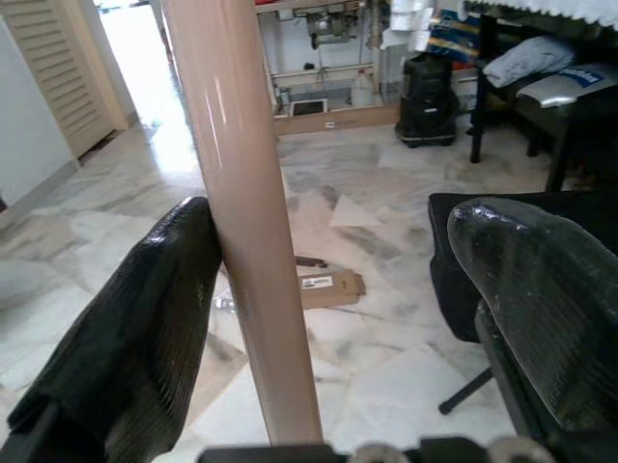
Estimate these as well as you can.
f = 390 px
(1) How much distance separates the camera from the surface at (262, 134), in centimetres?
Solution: 8.3 cm
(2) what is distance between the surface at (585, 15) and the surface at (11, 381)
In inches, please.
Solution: 71.0 in
